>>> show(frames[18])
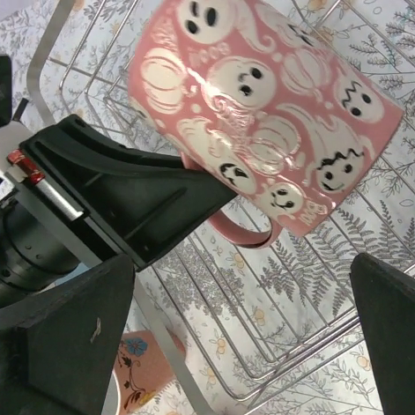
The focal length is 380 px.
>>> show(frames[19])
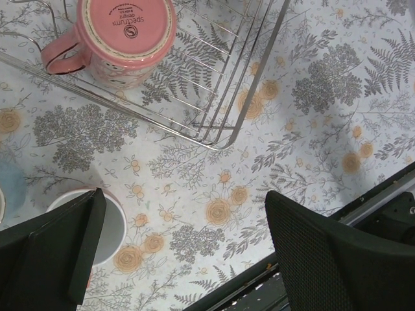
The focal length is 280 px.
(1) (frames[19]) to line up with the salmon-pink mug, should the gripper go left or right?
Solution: left
